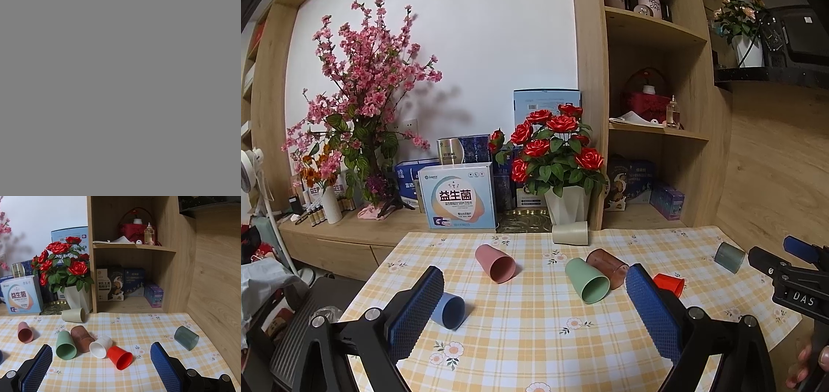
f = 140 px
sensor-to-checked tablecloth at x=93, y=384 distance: 12.5 inches
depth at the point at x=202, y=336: 20.9 inches
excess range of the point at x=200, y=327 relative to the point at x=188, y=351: 6.0 inches
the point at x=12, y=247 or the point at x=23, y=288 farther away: the point at x=12, y=247
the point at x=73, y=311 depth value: 23.2 inches
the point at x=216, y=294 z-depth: 19.4 inches
